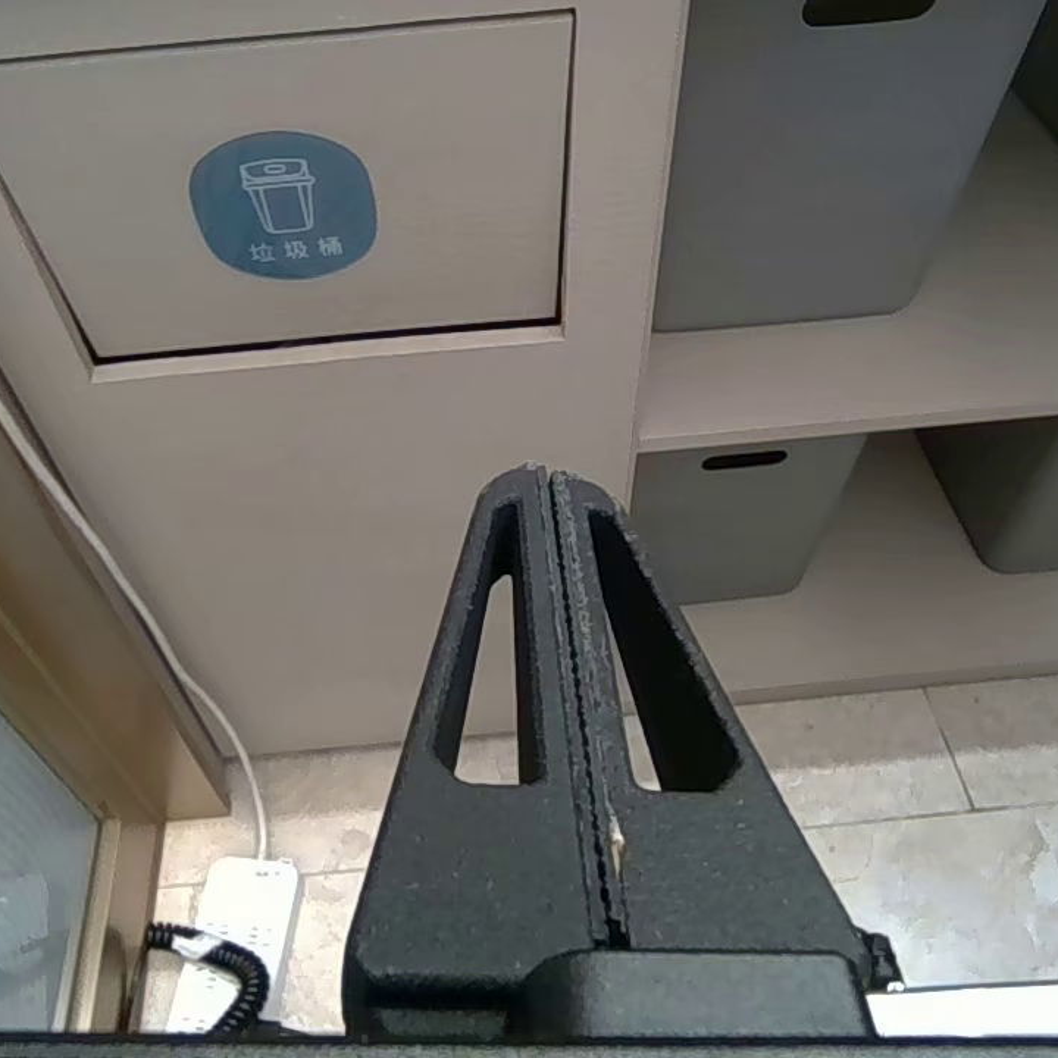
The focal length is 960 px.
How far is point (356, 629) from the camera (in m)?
0.84
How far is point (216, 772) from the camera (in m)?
0.97
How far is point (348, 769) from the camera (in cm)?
102.2
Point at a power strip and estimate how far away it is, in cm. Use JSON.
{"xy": [250, 891], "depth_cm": 92.6}
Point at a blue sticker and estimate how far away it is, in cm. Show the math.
Position in the image: (282, 200)
Edge pixels: (191, 204), (375, 204)
Span in pixels = 375 − 191 = 184 px
True span ≈ 9.9 cm
Distance = focal length × true span / span in pixels = 960 × 9.9 / 184 = 51.7 cm
